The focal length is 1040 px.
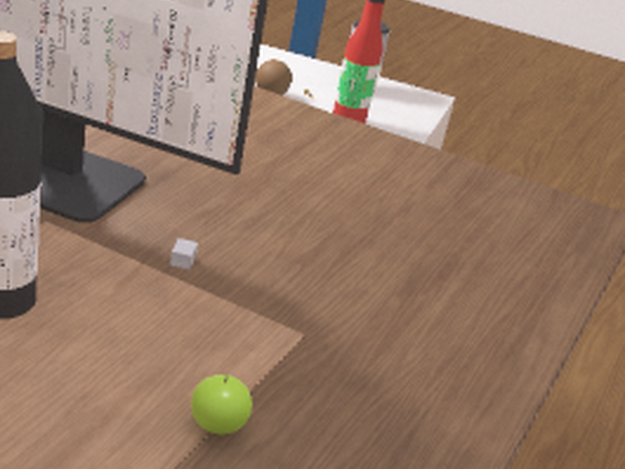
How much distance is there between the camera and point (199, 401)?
1.01 metres

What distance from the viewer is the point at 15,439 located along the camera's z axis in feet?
3.19

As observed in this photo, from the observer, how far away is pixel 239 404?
1012 millimetres

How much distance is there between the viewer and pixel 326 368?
117.0 cm
